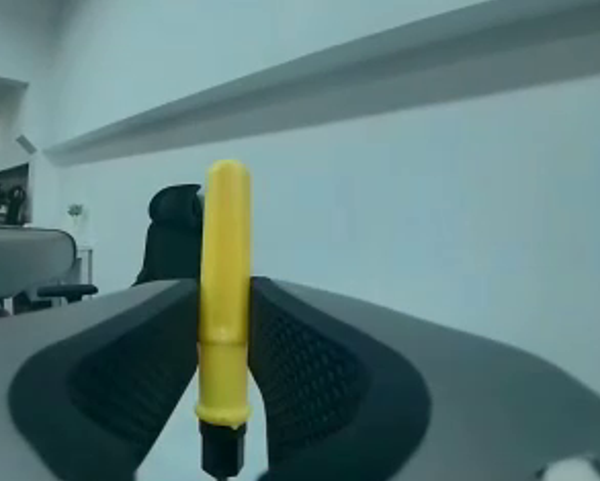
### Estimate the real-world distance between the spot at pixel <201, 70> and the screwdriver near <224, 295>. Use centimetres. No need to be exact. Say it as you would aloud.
one hundred three centimetres

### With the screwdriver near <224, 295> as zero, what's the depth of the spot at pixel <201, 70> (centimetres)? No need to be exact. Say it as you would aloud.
seventy-nine centimetres

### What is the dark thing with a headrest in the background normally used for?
Sitting on

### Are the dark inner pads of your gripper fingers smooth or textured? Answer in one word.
Textured

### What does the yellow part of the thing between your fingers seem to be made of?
It seems to be made of smooth plastic.

